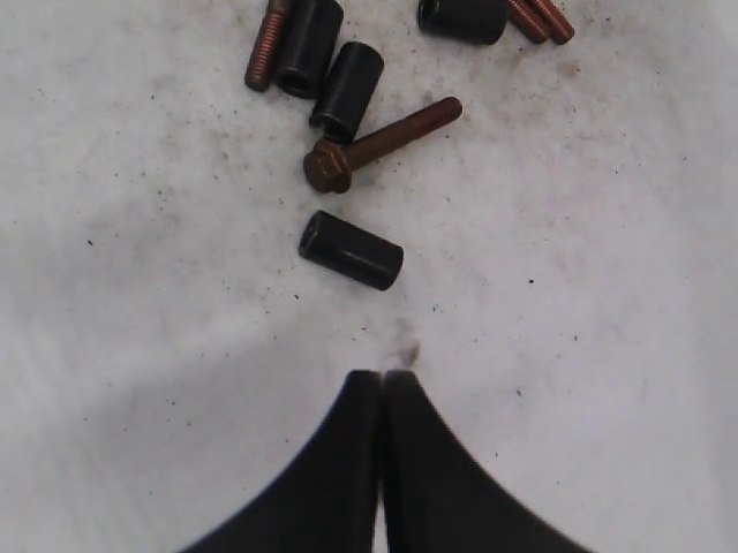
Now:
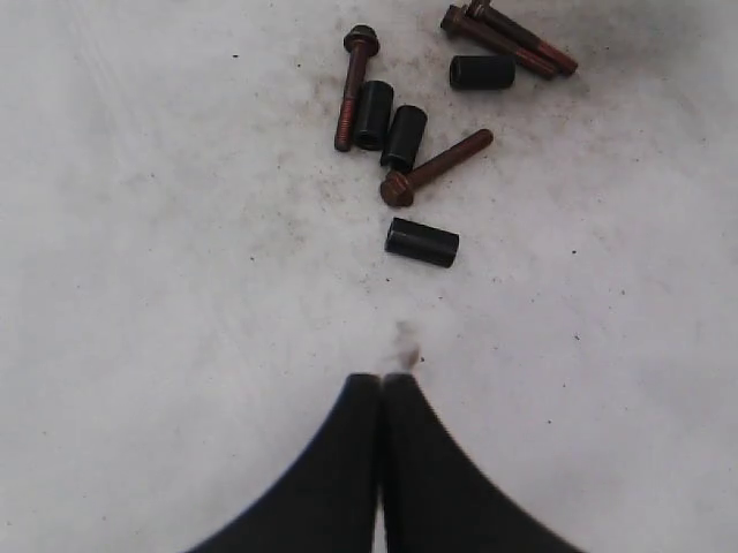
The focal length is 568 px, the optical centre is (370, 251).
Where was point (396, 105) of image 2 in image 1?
[343, 37]
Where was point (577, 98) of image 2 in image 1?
[562, 77]
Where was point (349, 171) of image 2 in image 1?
[263, 123]
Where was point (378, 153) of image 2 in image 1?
[308, 105]
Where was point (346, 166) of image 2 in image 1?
[258, 114]
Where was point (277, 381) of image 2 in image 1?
[108, 443]
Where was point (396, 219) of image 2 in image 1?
[322, 213]
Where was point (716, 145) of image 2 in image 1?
[695, 167]
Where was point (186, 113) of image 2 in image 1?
out of view
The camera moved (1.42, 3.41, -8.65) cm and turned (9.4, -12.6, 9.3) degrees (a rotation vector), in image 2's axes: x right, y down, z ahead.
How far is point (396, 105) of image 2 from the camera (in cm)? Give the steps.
Match in image 1: (343, 37)
Lens distortion: small
Without the rotation = (343, 37) rotated by (-9.4, 12.6, -9.3) degrees = (441, 134)
Parallax in x = 441 - 396 = 45 px
Pixels from centre = 441 - 370 = 71 px
Depth = (focal length * move right - pixels from centre * move ahead) / parallax = (568 * 1.42 - 71 * (-8.65)) / 45 = (806.56 - (-614.15)) / 45 = 1420.71 / 45 = 31.6 cm
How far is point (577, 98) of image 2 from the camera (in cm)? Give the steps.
Match in image 1: (562, 77)
Lens distortion: small
Without the rotation = (562, 77) rotated by (-9.4, 12.6, -9.3) degrees = (676, 123)
Parallax in x = 676 - 577 = 99 px
Pixels from centre = 676 - 370 = 306 px
Depth = (focal length * move right - pixels from centre * move ahead) / parallax = (568 * 1.42 - 306 * (-8.65)) / 99 = (806.56 - (-2646.9)) / 99 = 3453.46 / 99 = 34.9 cm
